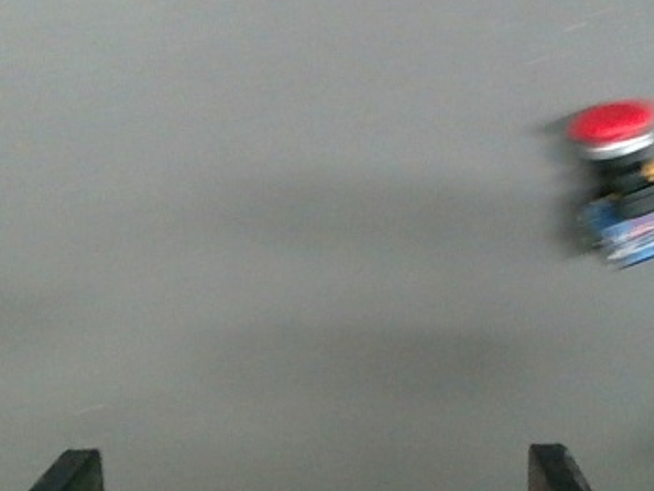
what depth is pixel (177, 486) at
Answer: ~39.4 cm.
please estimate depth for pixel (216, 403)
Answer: ~38.3 cm.
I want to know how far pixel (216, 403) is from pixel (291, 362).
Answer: ~4.4 cm.
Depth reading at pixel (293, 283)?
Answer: ~36.9 cm.
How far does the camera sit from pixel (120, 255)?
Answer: ~35.4 cm.
